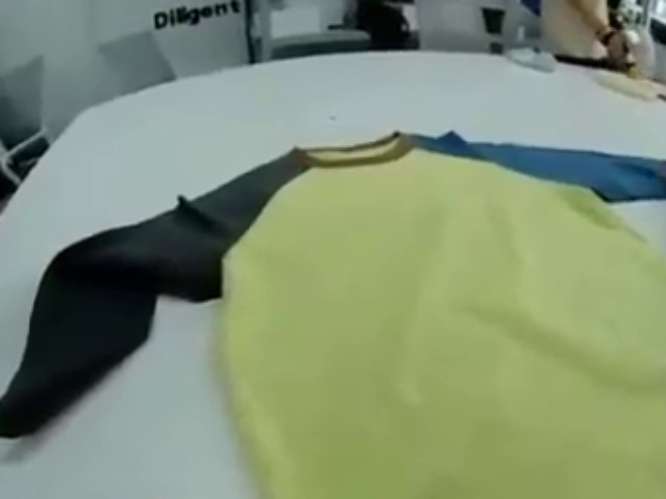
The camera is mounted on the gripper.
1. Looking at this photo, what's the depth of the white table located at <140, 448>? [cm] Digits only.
17.8
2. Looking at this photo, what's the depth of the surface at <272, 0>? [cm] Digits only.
198.7
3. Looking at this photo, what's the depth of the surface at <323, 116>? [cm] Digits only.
56.7
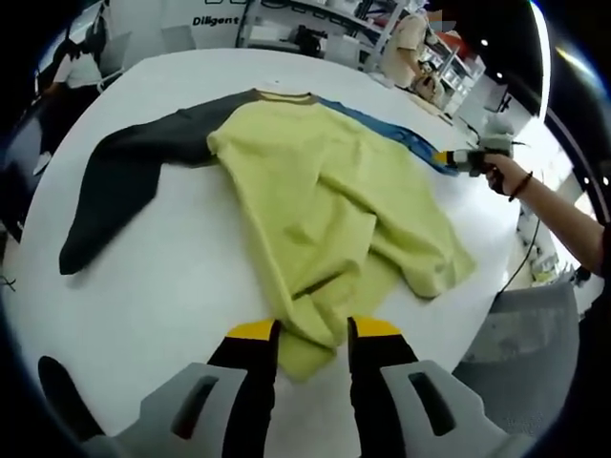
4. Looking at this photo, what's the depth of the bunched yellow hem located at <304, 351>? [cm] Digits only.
11.9
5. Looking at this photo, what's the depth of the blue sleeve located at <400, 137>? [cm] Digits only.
37.7
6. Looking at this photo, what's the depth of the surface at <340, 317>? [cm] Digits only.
13.9
